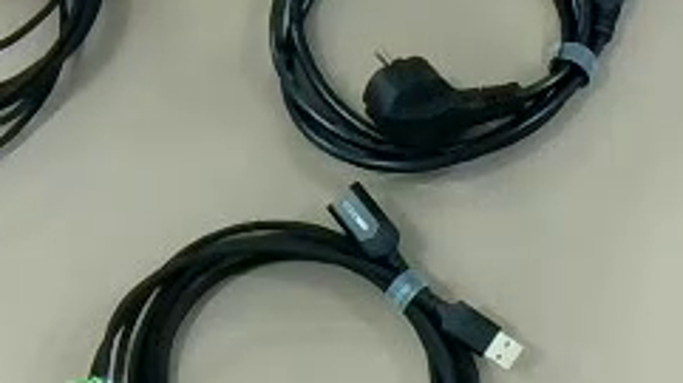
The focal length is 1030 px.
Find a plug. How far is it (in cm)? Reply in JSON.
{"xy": [418, 106], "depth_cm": 44.4}
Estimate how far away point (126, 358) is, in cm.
43.1
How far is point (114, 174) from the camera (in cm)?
47.4
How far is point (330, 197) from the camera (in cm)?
46.1
